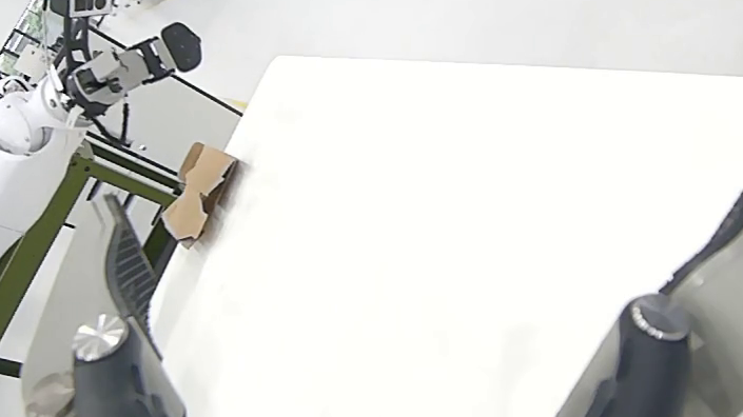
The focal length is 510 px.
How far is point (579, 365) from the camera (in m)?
0.289
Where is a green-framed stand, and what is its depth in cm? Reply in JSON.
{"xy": [16, 279], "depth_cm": 90.5}
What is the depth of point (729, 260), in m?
0.076
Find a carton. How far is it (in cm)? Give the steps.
Location: (202, 194)
Edge pixels: (175, 238), (218, 148)
Size in pixels = sqrt((218 - 175)**2 + (238 - 148)**2) = 100 px
Real size ~ 15.5 cm
Depth = focal length * real size / size in pixels = 510 * 15.5 / 100 = 79.0 cm
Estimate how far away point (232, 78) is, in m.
3.048
